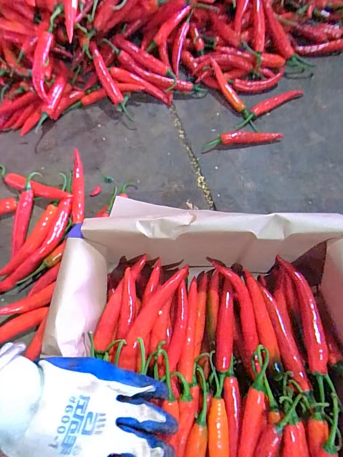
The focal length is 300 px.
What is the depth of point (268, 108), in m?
0.544
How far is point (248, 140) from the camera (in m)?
0.522
